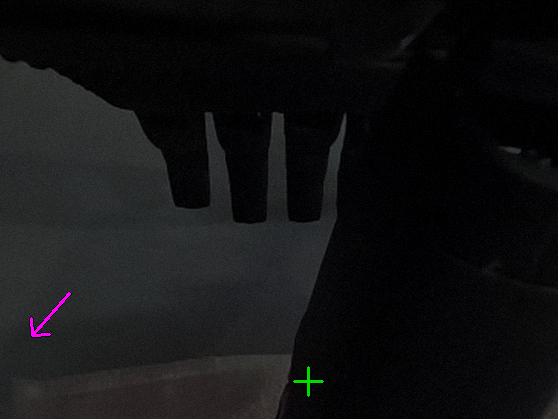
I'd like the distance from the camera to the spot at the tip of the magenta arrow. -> around 10.0 inches
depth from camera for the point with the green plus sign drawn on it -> around 2.9 inches
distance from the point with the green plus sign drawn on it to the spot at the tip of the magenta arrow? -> around 9.0 inches
